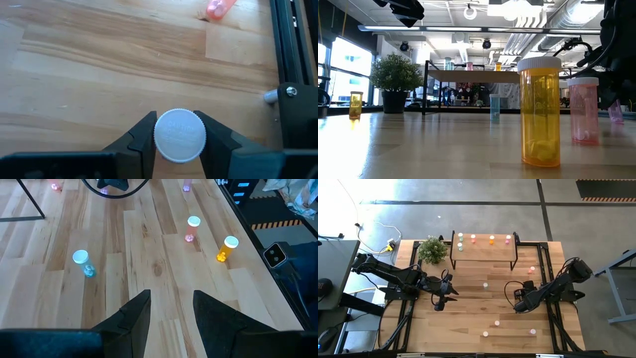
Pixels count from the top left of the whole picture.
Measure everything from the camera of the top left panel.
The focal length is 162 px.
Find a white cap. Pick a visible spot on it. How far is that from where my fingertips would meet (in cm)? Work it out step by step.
Where the fingertips would meet: pixel (177, 117), depth ≈ 10.9 cm
White cap: pixel (180, 135), depth ≈ 7.8 cm
Forward = object depth - fingertip depth = 7.8 - 10.9 = -3.1 cm
Right of the fingertips ≈ -0.2 cm
Down from the fingertips ≈ 0.4 cm
Distance = √(forward² + right² + down²) = √((-3.1)² + (-0.2)² + 0.4²) = 3.1 cm
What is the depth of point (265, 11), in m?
0.207
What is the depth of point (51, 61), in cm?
13.9
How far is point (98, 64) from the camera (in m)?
0.147
